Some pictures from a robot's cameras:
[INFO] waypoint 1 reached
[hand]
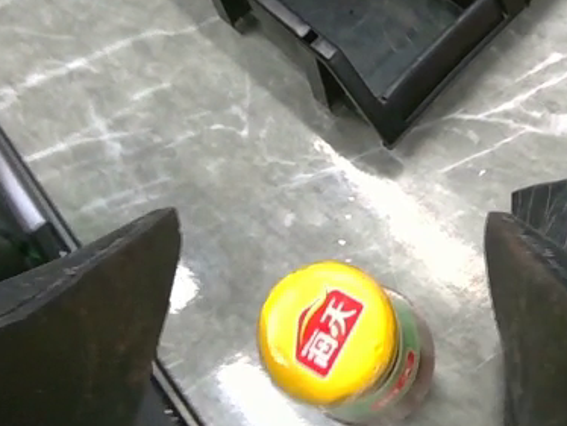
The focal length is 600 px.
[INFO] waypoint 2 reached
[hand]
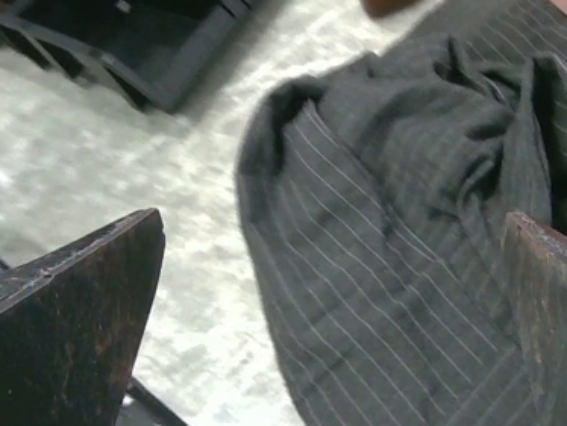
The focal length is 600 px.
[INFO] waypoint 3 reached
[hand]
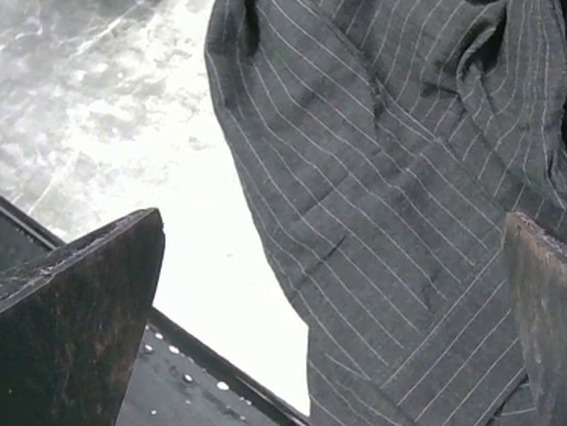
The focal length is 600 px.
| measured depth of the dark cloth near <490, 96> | 0.298 m. |
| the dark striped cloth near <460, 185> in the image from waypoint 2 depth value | 0.350 m. |
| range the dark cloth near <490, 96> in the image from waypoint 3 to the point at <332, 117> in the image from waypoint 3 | 0.089 m. |
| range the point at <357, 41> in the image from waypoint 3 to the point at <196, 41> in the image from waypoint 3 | 0.140 m. |
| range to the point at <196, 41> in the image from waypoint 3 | 0.432 m. |
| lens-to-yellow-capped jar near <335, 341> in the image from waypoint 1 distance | 0.139 m. |
